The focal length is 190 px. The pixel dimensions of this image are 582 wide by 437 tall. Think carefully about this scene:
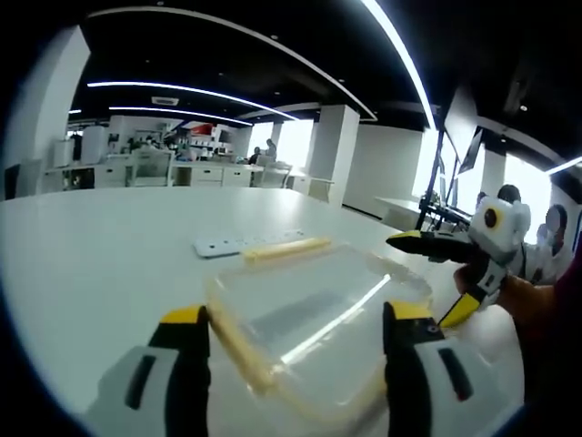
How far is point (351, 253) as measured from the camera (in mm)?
239

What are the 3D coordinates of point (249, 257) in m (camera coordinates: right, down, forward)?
(-0.040, 0.035, 0.166)

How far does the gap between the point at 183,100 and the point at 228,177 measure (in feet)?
17.734

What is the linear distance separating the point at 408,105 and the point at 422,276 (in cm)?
445.7

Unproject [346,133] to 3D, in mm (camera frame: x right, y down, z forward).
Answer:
(1322, -2116, 4345)

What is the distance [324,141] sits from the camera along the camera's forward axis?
4563 mm

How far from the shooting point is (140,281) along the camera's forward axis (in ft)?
0.594

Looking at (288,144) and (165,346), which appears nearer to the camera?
(165,346)

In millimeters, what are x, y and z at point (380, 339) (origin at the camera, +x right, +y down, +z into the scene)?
(103, 144, 179)

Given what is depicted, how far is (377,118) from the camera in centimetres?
461.4

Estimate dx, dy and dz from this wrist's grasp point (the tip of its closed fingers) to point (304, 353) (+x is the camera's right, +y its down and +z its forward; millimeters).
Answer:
(13, 83, 30)

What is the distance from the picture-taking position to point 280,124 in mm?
6466

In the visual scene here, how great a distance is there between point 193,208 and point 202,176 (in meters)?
1.810

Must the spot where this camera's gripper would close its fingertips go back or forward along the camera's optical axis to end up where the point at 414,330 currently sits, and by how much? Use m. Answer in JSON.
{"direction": "back", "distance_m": 0.056}

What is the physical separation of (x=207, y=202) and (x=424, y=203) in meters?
0.964

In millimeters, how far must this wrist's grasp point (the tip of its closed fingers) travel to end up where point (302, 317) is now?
108

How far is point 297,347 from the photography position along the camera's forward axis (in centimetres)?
16.2

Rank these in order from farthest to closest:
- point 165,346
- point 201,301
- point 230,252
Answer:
point 230,252 > point 201,301 > point 165,346

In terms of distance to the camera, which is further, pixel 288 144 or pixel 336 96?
pixel 288 144

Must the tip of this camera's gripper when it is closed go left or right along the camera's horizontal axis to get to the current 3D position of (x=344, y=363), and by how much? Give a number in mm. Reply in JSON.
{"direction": "right", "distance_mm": 52}

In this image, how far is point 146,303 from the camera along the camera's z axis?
0.155 meters

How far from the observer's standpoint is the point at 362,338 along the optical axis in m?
0.182

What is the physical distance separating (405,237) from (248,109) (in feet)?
23.652

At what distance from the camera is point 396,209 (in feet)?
6.547

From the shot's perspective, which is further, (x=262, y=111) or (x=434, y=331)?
(x=262, y=111)

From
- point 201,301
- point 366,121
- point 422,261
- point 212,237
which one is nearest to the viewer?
point 201,301

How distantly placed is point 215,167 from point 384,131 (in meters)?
4.831
